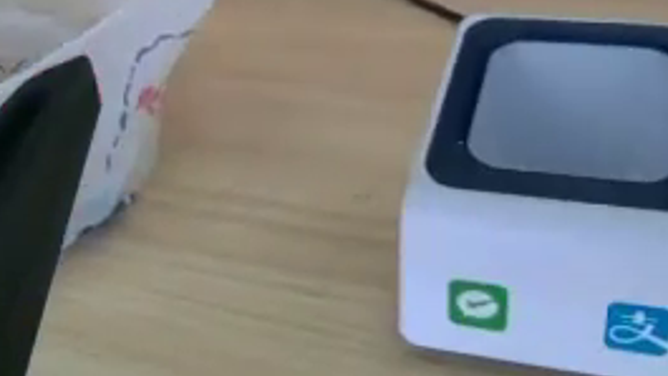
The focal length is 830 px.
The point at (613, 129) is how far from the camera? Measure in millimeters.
About 250 millimeters
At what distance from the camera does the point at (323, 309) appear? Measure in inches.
About 11.4 inches
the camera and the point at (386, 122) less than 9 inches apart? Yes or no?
No
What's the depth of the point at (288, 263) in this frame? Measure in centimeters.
About 31.0 centimeters
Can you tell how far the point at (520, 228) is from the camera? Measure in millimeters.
About 232 millimeters
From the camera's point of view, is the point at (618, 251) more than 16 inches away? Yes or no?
No
